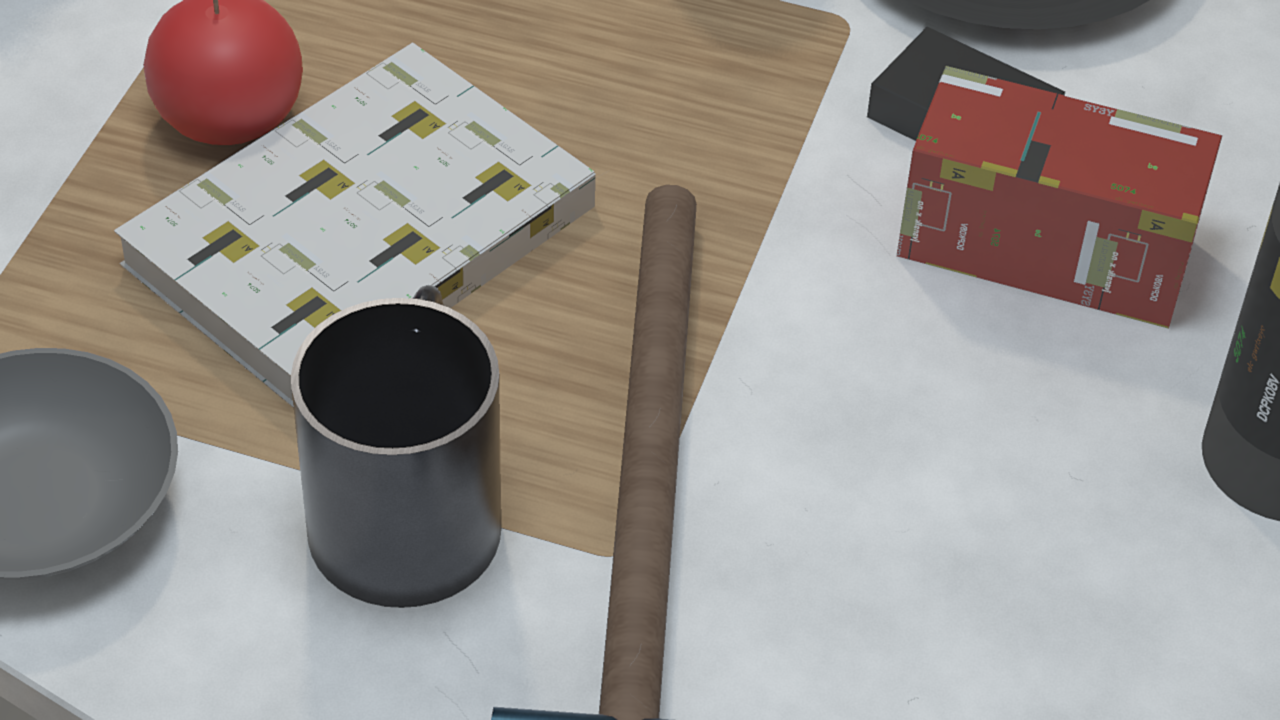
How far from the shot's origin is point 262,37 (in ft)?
4.112

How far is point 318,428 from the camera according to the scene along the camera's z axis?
1042 millimetres

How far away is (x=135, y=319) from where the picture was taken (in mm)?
1217

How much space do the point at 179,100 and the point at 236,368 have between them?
0.473 feet

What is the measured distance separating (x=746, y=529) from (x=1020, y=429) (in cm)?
14.1

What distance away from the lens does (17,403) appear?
1165mm

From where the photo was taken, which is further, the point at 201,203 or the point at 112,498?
the point at 201,203

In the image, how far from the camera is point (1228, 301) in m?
1.247

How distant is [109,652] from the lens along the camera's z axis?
3.585 ft

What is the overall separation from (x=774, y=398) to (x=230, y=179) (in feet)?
0.930

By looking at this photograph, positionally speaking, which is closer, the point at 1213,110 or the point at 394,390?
the point at 394,390

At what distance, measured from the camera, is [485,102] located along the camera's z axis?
128.8cm

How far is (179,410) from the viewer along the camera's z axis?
1181 mm

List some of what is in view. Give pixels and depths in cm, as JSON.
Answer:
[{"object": "book", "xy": [355, 212], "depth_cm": 123.5}]

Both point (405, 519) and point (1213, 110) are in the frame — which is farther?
point (1213, 110)

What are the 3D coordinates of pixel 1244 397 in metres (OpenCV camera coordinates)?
(0.262, 0.016, 1.126)

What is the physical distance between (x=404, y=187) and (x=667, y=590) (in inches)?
10.34

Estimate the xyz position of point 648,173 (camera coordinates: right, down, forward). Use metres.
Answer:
(0.004, -0.093, 1.292)
